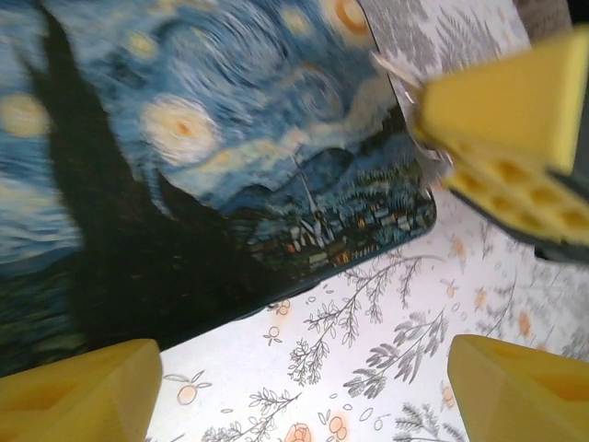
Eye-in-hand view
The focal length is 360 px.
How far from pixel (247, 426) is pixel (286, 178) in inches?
4.9 in.
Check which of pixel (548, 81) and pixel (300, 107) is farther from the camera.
Pixel (300, 107).
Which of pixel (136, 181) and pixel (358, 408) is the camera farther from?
Pixel (358, 408).
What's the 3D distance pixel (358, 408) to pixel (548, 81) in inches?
7.5 in.
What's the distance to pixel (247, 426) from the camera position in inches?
6.8 in.
